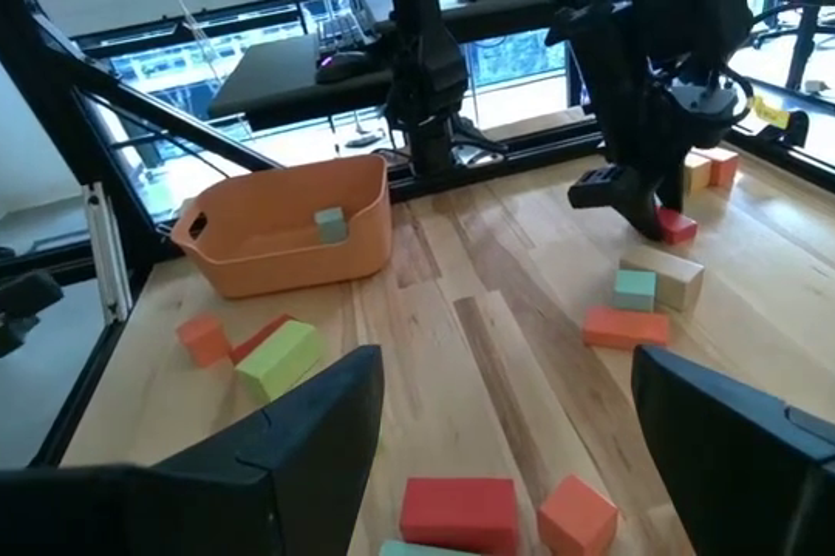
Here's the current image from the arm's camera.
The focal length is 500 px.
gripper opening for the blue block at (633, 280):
30 mm
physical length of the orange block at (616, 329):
61 mm
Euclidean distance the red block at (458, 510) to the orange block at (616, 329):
183 mm
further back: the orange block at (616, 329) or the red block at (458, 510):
The orange block
